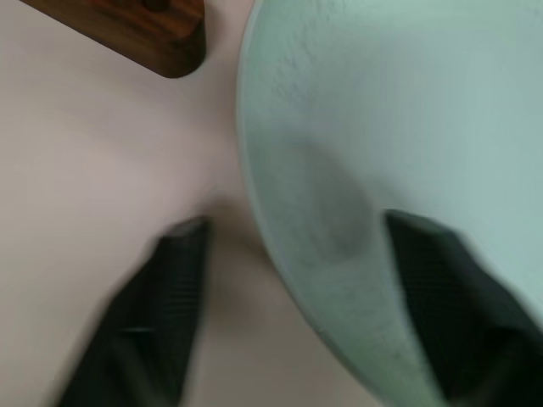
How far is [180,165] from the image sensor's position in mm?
109

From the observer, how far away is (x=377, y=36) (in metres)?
0.127

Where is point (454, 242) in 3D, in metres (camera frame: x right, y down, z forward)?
(0.043, 0.009, 0.076)

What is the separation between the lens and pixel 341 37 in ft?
0.396

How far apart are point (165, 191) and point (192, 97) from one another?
3.5cm

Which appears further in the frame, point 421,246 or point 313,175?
point 313,175

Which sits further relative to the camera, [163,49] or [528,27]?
[528,27]

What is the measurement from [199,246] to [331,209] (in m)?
0.046

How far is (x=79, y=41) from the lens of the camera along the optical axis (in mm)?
112

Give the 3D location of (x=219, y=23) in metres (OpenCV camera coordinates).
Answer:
(-0.018, -0.067, 0.123)

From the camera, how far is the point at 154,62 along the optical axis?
10.8 centimetres

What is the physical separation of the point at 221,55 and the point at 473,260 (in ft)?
0.337

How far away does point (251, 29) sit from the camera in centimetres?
10.3

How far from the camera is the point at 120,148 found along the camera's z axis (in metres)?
0.108

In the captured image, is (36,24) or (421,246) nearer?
(421,246)

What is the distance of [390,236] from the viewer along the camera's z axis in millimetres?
92

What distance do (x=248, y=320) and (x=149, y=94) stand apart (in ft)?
0.265

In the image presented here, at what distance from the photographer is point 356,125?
12.0 centimetres

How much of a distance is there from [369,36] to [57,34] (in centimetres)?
11.1

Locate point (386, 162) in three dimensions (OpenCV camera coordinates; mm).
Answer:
(43, -15, 119)

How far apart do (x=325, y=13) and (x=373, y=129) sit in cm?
4.4
